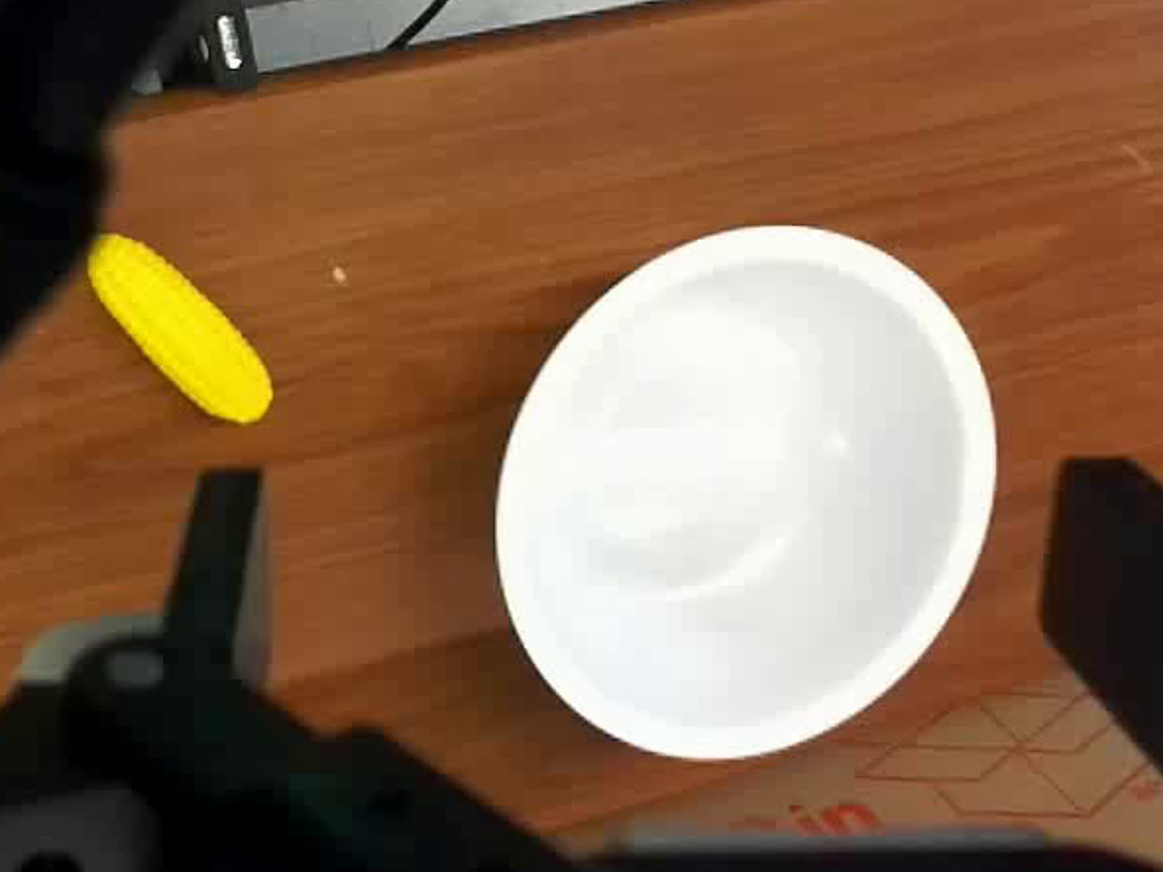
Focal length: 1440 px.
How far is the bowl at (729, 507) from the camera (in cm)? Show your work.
Physical size ≈ 21.1 cm
Edge pixels: (622, 741), (870, 246)
Size in pixels = √((870 − 622)² + (741 − 246)²) = 554 px
Depth = focal length × physical size ÷ size in pixels = 1440 × 21.1 ÷ 554 = 54.8 cm
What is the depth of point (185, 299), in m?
0.54
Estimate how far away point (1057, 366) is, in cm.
65.4
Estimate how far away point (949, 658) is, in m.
0.66
